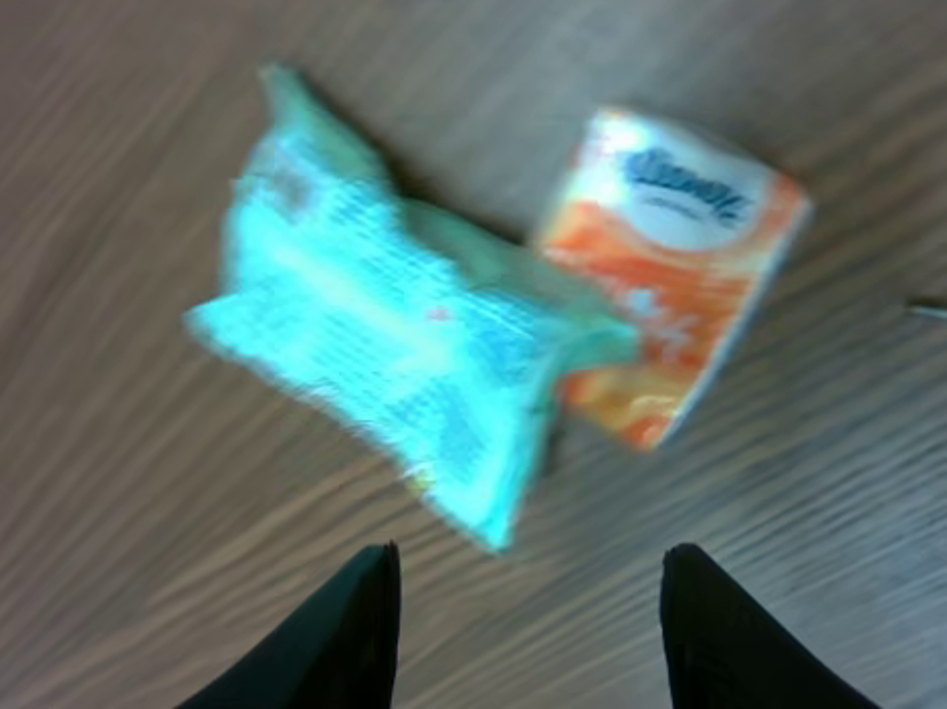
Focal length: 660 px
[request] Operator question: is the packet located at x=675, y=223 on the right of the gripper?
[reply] yes
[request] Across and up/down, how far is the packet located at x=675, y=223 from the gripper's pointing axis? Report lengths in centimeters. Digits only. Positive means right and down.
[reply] [3.3, -3.4]
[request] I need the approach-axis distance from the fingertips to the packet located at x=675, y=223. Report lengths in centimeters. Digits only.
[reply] 7.6
